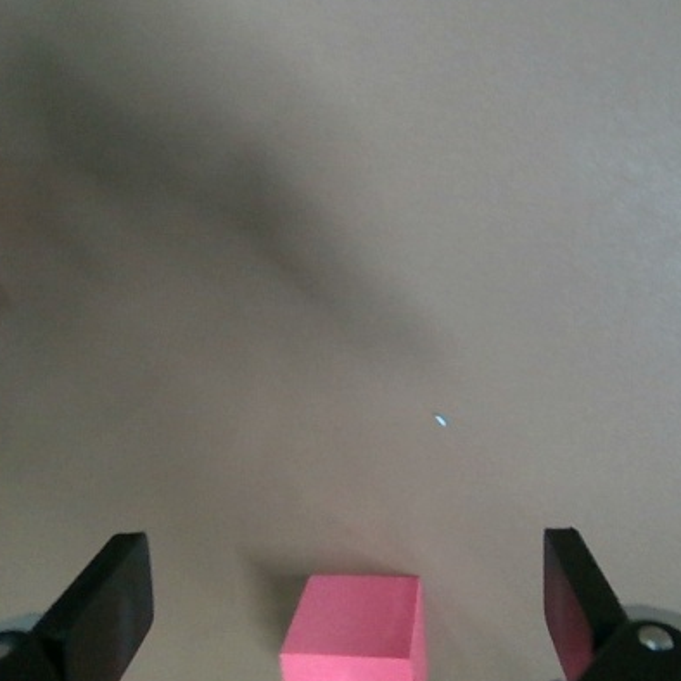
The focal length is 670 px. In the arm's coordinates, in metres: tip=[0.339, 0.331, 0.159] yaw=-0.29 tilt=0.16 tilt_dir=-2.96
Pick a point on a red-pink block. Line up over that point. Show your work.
Red-pink block: at (350, 638)
Where the gripper would land: (413, 356)
Offset right in the image ~ -0.025 m
Offset up in the image ~ -0.118 m
Image right, in the arm's axes = (cos(yaw), sin(yaw)) = (cos(-0.29), sin(-0.29)) = (0.958, -0.286)
Image up, in the arm's axes = (-sin(yaw), cos(yaw)) = (0.286, 0.958)
Move = offset right * image right + offset up * image up = -0.025 * (0.958, -0.286) + (-0.118) * (0.286, 0.958) = (-0.058, -0.106) m
New position = tip + move = (0.339, 0.331) + (-0.058, -0.106) = (0.281, 0.225) m
Distance to move = sqrt((-0.058)**2 + (-0.106)**2) = 0.121 m
Lined up already (within 0.02 m)? 0.121 >= 0.02, so no
